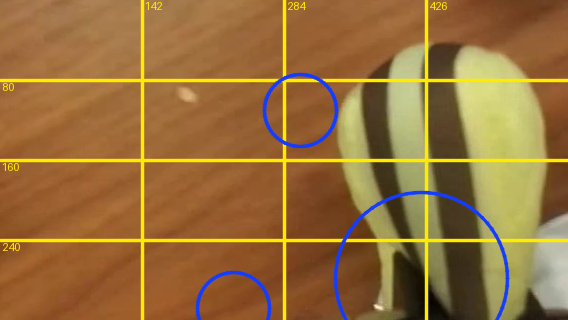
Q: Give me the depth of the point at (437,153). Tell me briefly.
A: Somewhere near 0.147 m.
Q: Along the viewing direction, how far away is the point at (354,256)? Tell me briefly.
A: Roughly 0.245 m.
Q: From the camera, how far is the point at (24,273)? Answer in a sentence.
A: It's about 0.251 m away.
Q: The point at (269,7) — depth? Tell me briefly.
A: Somewhere near 0.236 m.
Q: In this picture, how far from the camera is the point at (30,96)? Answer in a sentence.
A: It's about 0.243 m away.
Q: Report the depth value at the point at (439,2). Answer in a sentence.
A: That's 0.233 m.
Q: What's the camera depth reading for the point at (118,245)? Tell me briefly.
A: Estimated at 0.248 m.
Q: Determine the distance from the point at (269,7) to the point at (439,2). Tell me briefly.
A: Close to 0.054 m.
